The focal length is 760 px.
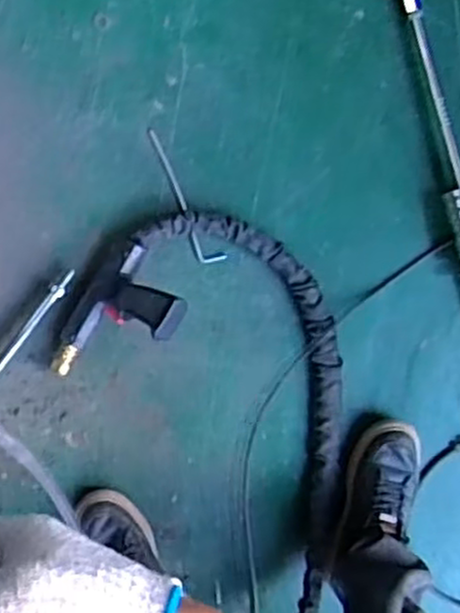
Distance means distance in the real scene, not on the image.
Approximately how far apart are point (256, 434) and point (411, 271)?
341 mm

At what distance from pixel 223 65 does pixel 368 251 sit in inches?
13.55

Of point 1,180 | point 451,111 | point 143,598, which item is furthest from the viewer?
point 451,111

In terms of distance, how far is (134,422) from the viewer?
44.22 inches

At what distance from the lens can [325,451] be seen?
1.142m

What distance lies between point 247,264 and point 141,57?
0.329 meters

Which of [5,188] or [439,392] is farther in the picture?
[439,392]

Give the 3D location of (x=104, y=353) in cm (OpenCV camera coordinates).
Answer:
(-18.1, 6.8, 110.2)

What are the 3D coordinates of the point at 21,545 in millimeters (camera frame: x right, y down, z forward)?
(-96, 110, 348)

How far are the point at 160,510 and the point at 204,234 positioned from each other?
0.416 meters

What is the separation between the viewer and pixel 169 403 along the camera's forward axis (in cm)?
113.1

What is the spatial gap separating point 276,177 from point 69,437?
487 millimetres

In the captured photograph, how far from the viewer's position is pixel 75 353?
1.075 m

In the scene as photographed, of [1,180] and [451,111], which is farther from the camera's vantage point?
[451,111]

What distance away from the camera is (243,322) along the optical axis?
1130mm

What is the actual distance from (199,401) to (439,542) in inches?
17.69

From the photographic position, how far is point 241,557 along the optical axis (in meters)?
1.141

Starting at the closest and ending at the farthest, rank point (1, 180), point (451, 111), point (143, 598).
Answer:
point (143, 598)
point (1, 180)
point (451, 111)

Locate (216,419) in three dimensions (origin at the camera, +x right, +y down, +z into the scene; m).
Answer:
(-0.020, 0.171, 1.144)

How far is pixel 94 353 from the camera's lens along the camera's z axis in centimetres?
109.8

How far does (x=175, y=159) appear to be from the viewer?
109.7 cm

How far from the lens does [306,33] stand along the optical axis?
43.12 inches
